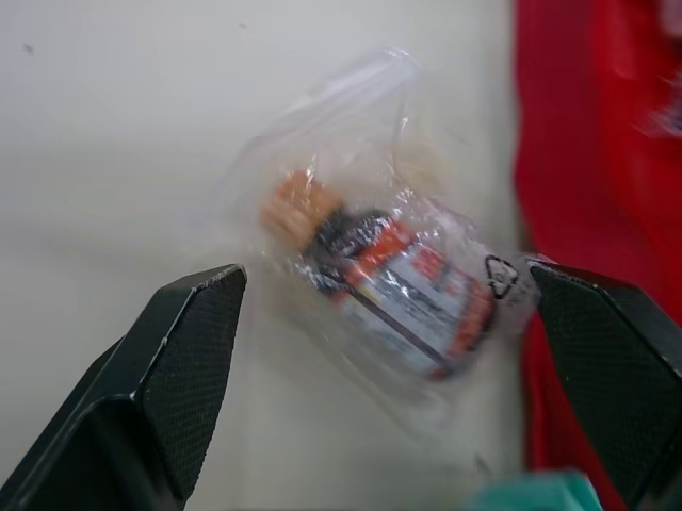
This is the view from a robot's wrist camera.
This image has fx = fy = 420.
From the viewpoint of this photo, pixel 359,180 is 11.8 cm away.
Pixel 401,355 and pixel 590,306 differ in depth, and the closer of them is pixel 590,306.
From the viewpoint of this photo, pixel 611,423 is 6.9 cm away.
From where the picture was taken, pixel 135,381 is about 5.7 cm away.
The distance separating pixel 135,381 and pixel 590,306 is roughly 7.6 cm.
